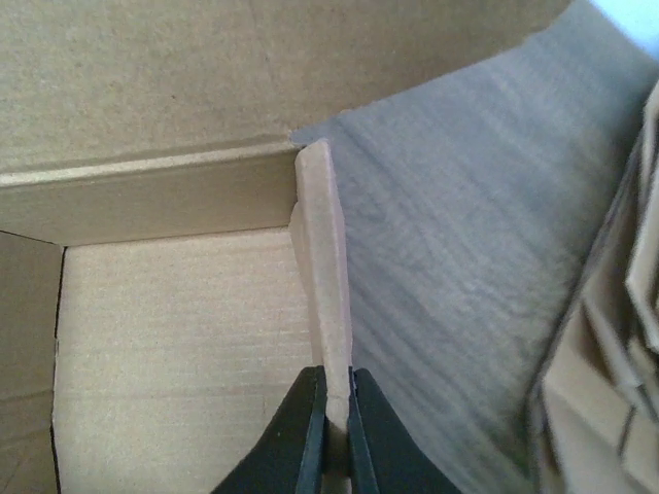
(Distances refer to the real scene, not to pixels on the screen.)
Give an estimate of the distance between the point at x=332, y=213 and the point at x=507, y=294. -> ~18.1 centimetres
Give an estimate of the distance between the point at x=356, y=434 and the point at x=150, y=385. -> ~10.8 centimetres
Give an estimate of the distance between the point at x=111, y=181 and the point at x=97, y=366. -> ~8.9 centimetres
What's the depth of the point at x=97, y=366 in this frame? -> 14.7 centimetres from the camera.
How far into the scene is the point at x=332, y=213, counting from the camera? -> Around 7.8 centimetres.
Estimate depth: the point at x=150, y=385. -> The depth is 14.6 centimetres.
